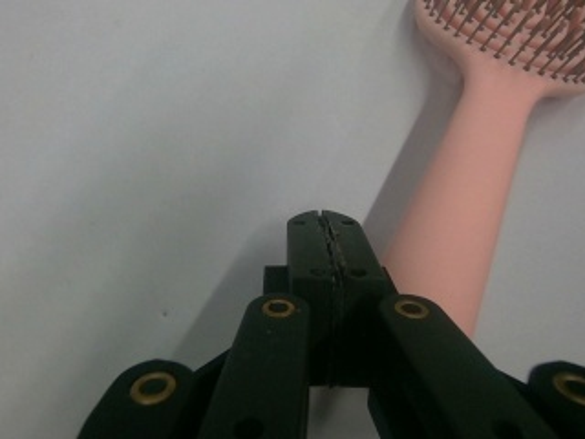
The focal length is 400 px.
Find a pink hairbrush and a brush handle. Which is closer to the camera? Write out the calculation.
Pink hairbrush: pixel (531, 48), depth ≈ 12.6 cm
Brush handle: pixel (443, 246), depth ≈ 9.4 cm
Compare the depths: 9.4 < 12.6
Closer: brush handle
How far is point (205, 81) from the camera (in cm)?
14.4
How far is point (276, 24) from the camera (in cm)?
15.2
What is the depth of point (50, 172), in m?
0.131
